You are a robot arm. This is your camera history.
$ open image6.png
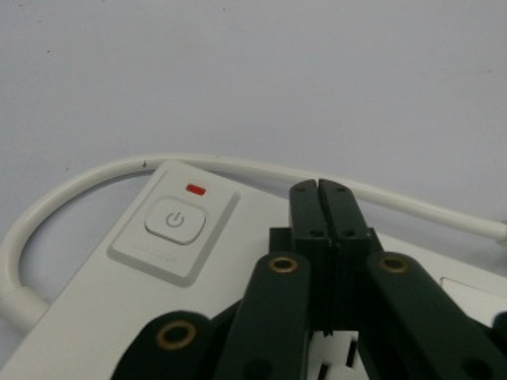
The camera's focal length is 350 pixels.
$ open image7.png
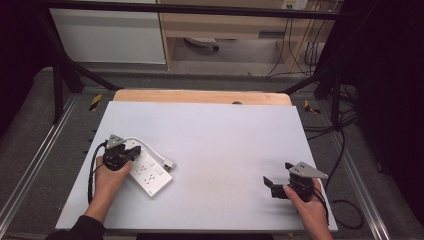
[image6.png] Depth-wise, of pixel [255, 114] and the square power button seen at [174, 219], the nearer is the square power button seen at [174, 219].
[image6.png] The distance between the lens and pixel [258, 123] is 18.2cm.
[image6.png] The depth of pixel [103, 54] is 21.0cm.
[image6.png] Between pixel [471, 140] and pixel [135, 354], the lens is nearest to pixel [135, 354].
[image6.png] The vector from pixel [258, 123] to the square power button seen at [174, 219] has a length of 8.5cm.
